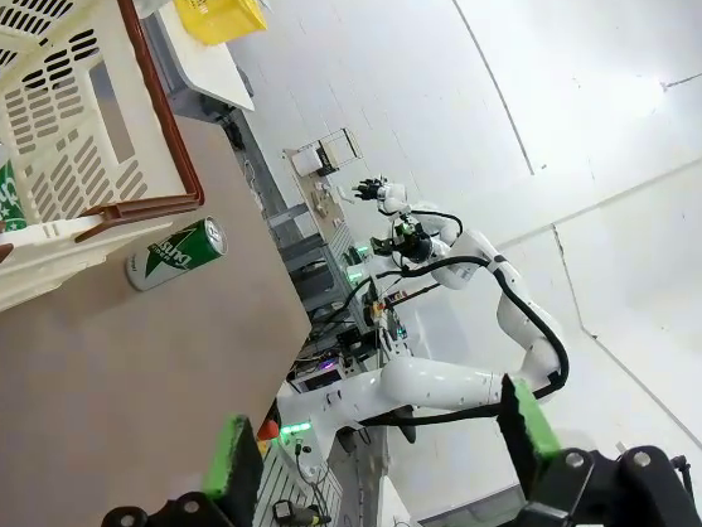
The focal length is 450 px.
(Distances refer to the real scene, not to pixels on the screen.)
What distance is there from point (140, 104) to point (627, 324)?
472.7 cm

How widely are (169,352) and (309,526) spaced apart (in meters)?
0.682

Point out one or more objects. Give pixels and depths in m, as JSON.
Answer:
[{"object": "table can", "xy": [175, 251], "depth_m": 0.544}]

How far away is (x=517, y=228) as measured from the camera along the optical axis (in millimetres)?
4461

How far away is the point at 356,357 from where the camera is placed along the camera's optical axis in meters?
3.222

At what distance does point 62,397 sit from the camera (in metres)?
0.364

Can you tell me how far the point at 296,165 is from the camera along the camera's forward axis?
270.7 cm

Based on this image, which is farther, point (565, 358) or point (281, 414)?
point (281, 414)

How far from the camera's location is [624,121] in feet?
12.933

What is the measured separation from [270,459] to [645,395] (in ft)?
10.477

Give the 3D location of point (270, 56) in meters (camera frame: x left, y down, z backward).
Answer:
(0.888, -2.295, -4.636)

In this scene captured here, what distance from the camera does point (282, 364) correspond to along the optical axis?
3.094 ft

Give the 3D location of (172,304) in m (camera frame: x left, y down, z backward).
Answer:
(0.262, 0.057, -0.629)

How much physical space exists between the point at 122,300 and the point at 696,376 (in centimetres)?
373.3

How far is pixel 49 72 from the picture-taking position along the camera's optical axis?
0.370 m

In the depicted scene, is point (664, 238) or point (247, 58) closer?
point (664, 238)

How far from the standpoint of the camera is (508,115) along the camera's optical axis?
425.1 centimetres

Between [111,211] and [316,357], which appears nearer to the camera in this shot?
[111,211]
